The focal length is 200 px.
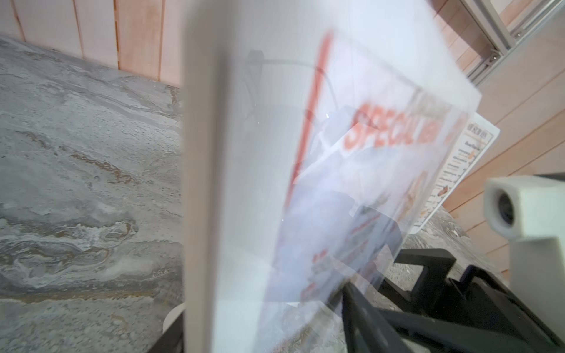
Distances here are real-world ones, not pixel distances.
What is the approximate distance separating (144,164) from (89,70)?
0.198 meters

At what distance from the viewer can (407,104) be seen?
0.213 ft

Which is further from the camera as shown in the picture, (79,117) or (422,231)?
(422,231)

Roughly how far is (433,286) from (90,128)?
15.34 inches

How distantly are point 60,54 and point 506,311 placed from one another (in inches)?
22.28

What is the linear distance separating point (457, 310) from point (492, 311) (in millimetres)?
23

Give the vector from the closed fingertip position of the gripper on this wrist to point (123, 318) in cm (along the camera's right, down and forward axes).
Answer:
(-11.7, 4.7, 5.4)

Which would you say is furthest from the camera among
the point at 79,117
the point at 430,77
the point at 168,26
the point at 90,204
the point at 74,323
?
the point at 168,26

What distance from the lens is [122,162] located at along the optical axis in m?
0.230

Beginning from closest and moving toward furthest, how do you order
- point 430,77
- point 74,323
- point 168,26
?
point 430,77 → point 74,323 → point 168,26

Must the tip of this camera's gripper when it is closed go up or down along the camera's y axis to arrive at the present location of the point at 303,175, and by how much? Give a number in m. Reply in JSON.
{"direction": "up", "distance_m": 0.052}

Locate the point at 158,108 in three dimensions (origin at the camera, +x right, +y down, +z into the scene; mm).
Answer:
(-190, -108, 317)

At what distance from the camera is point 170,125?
11.95 inches

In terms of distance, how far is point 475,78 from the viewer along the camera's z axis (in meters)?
0.611

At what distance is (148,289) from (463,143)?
441 millimetres

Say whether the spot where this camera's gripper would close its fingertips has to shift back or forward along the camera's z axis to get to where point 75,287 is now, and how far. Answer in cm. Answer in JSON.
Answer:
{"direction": "forward", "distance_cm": 5.3}

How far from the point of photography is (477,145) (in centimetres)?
32.1

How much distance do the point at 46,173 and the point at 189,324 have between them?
0.783 ft

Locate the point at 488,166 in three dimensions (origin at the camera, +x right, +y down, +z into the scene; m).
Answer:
(0.631, -0.041, 0.589)

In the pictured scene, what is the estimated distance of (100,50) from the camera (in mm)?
319

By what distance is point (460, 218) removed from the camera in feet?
2.067

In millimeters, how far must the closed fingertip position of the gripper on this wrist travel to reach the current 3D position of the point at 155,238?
156

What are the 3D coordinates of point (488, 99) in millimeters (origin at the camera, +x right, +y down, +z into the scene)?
(643, -231, 600)

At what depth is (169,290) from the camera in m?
0.173

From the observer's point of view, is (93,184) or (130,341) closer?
(130,341)

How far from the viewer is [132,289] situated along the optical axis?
0.162 metres

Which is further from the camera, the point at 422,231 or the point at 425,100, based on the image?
the point at 422,231
